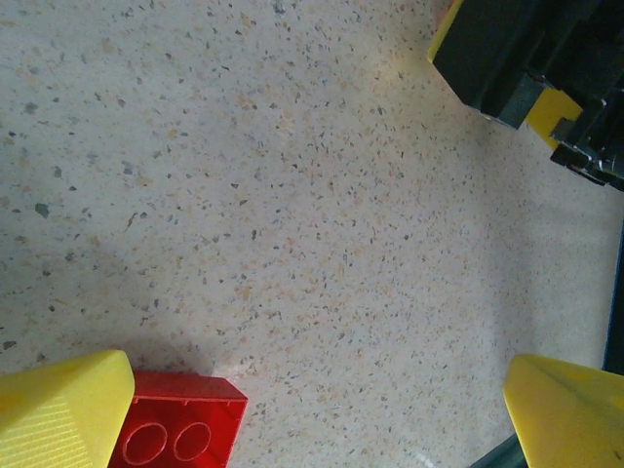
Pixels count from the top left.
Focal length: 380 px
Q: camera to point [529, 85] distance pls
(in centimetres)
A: About 16 cm
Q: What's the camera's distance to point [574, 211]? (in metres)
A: About 0.42 m
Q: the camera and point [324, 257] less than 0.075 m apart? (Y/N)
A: N
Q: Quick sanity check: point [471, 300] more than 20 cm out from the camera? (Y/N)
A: Y
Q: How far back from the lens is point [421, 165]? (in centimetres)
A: About 23 cm
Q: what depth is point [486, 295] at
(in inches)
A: About 12 in
